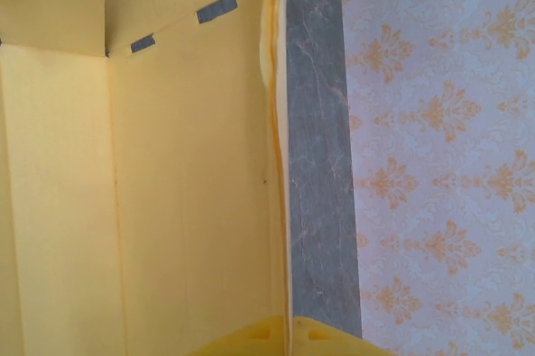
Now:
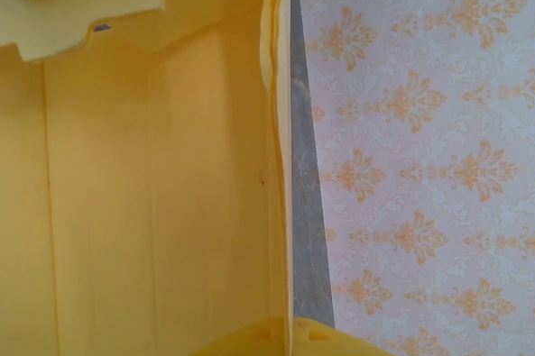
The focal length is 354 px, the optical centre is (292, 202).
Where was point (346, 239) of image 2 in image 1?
[378, 245]
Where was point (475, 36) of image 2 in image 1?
[511, 48]
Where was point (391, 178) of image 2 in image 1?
[424, 187]
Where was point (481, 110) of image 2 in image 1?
[516, 120]
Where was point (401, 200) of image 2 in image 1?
[433, 208]
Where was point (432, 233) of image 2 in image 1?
[464, 243]
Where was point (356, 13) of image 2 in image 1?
[395, 29]
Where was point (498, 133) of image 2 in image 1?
[534, 143]
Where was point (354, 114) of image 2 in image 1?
[389, 123]
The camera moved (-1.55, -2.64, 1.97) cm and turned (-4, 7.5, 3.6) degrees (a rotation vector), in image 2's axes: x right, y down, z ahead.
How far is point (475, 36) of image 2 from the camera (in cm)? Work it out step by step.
Same point in image 1: (511, 48)
Lens distortion: small
Without the rotation = (511, 48) rotated by (4, -7.5, -3.6) degrees = (447, 18)
Disparity in x = 447 - 475 = -28 px
Pixels from centre = 447 - 292 = 155 px
Depth = (focal length * move right - pixels from centre * move ahead) / disparity = (354 * (-1.55) - 155 * 1.97) / (-28) = (-548.7 - 305.35) / (-28) = -854.05 / (-28) = 30.5 cm
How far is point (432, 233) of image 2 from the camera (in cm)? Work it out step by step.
Same point in image 1: (464, 243)
Lens distortion: small
Without the rotation = (464, 243) rotated by (4, -7.5, -3.6) degrees = (411, 208)
Disparity in y = 208 - 233 = -25 px
Pixels from centre = 208 - 202 = 6 px
Depth = (focal length * move down - pixels from centre * move ahead) / disparity = (354 * (-2.64) - 6 * 1.97) / (-25) = (-934.56 - 11.82) / (-25) = -946.38 / (-25) = 37.9 cm
